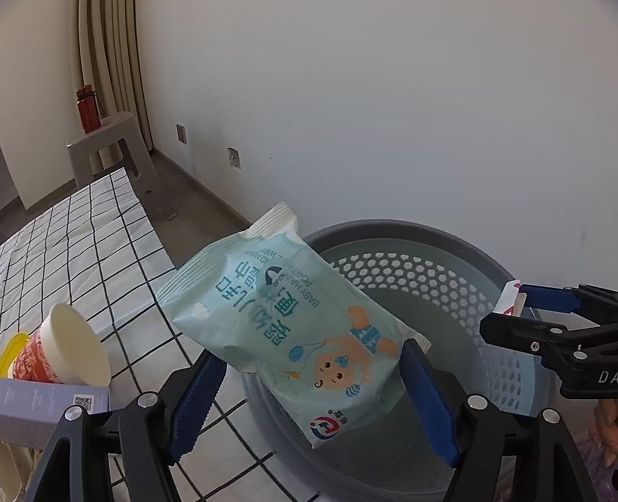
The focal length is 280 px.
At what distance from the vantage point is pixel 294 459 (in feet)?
0.389

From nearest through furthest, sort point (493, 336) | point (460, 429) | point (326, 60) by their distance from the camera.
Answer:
point (460, 429) → point (493, 336) → point (326, 60)

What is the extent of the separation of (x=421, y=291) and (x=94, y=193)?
0.541 m

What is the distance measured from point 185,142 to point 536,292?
1.269m

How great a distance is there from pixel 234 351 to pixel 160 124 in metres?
1.618

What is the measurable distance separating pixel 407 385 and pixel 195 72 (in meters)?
1.045

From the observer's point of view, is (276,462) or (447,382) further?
(276,462)

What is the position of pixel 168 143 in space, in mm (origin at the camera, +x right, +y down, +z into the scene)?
(-750, -597, 1293)

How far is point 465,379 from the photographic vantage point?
27.1cm

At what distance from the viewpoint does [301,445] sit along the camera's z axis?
122 millimetres

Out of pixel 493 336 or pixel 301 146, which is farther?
pixel 301 146

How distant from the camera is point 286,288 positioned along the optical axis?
97 millimetres

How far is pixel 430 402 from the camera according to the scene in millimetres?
75

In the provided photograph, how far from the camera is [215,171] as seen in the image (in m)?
0.974

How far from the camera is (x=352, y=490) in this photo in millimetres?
102

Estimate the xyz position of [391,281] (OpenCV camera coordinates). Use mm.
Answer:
(96, 34, 316)

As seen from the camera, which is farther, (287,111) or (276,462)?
(287,111)

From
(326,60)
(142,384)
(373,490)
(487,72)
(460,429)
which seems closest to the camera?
(460,429)

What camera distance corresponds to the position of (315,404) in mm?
88

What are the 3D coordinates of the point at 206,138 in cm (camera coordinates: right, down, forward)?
(-37.0, -41.8, 91.4)

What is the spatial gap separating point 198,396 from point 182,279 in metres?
0.044

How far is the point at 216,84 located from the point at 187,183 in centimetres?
64.3

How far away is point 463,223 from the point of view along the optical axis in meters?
0.378
